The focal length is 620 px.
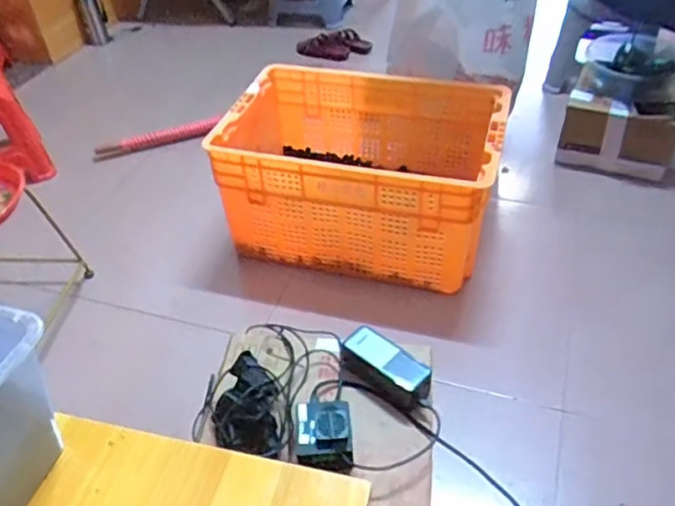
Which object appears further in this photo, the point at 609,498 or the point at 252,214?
the point at 252,214

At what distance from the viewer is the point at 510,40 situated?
1603 millimetres

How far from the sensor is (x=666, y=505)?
1.029 metres

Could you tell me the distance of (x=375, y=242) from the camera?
1270mm

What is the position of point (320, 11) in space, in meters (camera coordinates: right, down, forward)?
(-0.072, -1.036, 2.637)

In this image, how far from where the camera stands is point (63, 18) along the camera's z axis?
237.5 centimetres

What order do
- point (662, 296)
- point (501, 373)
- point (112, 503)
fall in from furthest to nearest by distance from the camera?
point (662, 296)
point (501, 373)
point (112, 503)

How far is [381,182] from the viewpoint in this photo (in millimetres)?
1161

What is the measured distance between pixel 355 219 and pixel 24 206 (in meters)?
0.647

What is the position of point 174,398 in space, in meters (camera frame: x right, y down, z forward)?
(-0.313, 0.280, 1.185)

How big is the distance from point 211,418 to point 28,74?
1.884m

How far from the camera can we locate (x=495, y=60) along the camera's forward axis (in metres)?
1.637

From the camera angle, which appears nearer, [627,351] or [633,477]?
[633,477]

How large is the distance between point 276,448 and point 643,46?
172.1cm

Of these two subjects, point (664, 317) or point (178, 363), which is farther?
point (664, 317)

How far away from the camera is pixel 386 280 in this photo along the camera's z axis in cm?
134.5

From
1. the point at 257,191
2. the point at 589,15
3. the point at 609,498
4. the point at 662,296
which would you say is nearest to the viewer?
the point at 609,498

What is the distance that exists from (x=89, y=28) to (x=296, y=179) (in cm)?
175.3

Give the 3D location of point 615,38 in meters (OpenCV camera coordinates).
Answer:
(0.920, -0.711, 2.035)

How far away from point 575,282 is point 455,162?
45.3 cm

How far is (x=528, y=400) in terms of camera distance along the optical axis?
43.47 inches

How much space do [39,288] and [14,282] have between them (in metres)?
0.055

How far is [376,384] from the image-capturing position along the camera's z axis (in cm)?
86.2
